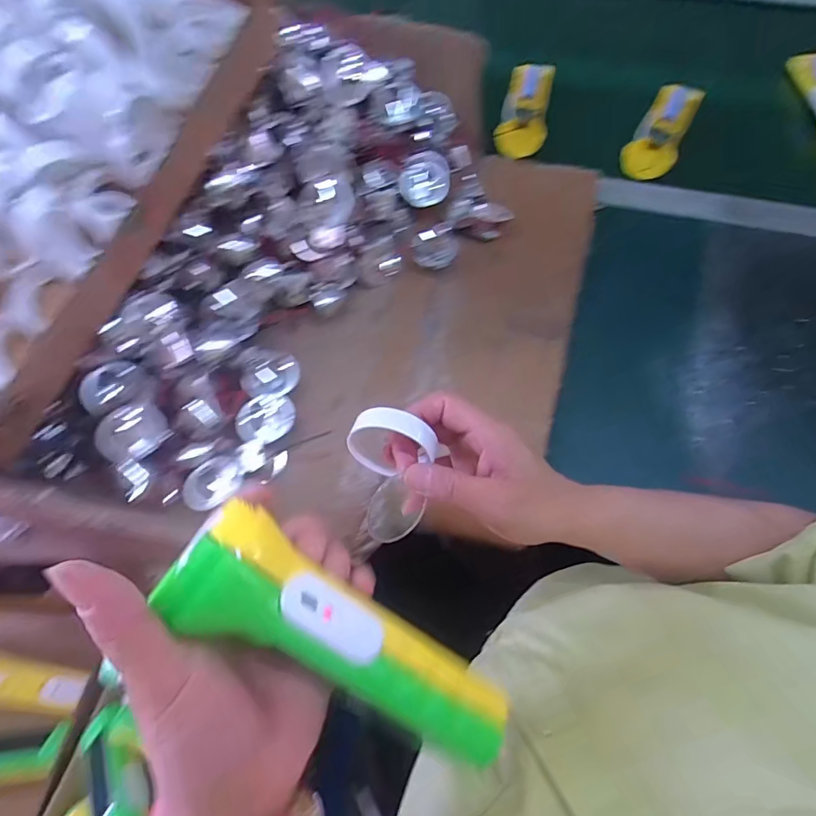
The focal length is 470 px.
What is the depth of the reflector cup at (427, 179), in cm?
51.6
